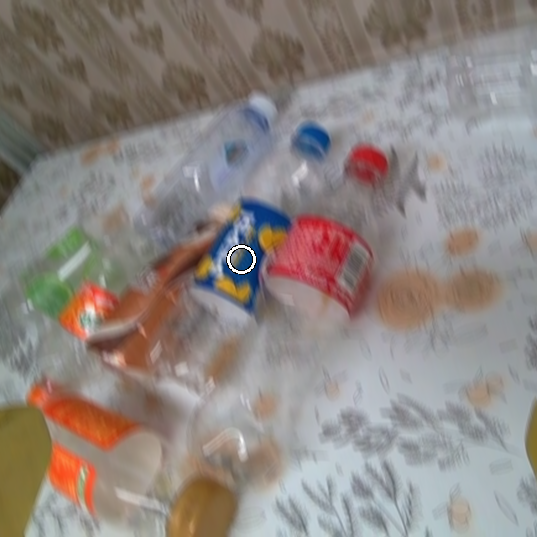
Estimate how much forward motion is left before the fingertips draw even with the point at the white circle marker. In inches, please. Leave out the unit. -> 9.2
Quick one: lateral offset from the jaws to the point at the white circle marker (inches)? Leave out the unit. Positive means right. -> -1.1
